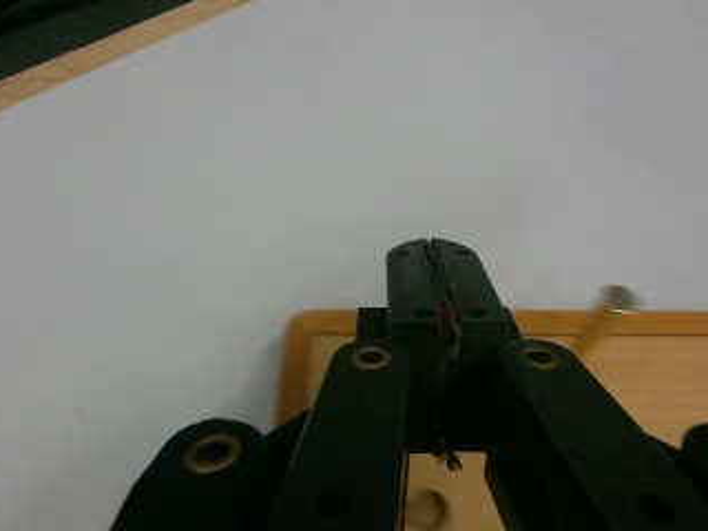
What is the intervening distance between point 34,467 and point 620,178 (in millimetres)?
251

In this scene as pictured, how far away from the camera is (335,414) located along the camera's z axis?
6.0cm

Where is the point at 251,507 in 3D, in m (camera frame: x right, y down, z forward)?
(-0.011, 0.027, 0.053)

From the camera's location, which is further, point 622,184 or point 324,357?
point 622,184

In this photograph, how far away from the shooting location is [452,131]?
23.3 cm

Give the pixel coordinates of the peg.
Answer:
(607, 317)

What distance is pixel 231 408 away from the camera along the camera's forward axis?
158mm

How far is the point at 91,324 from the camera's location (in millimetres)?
177

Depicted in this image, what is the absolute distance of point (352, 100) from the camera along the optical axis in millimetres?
248

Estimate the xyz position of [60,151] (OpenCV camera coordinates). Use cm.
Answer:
(-13.6, -5.3, 22.9)

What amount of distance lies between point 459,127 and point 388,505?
215mm

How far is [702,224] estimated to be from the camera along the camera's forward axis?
198 mm

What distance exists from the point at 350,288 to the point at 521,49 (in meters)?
0.189

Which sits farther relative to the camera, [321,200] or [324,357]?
[321,200]

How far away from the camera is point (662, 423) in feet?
0.494

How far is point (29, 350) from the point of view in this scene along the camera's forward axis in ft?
0.562

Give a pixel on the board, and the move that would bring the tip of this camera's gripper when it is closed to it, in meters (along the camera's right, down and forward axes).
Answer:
(689, 375), offset (0.100, 0.032, 0.047)

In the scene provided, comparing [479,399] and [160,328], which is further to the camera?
[160,328]
